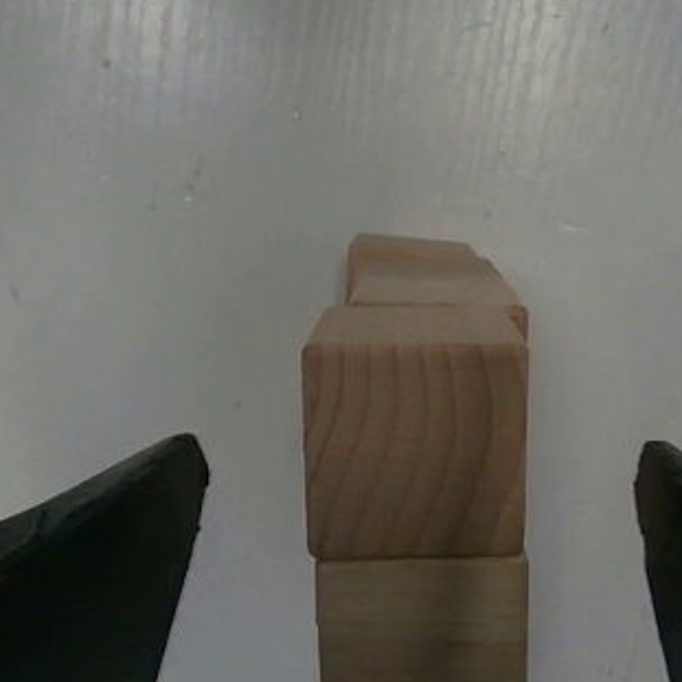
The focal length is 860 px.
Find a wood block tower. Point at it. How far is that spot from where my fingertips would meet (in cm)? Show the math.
Where the fingertips would meet: at (416, 455), depth: about 14.9 cm
Wood block tower: at (417, 365), depth: about 11.2 cm
Ahead = object depth - fingertip depth = 11.2 - 14.9 = -3.7 cm
Right of the fingertips: about 0.1 cm
Down from the fingertips: about -1.6 cm
Straight-line distance = sqrt(ahead^2 + right^2 + down^2) = sqrt((-3.7)^2 + 0.1^2 + (-1.6)^2) = 4.0 cm
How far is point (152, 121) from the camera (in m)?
0.22
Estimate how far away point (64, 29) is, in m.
0.21
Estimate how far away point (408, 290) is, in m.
0.15
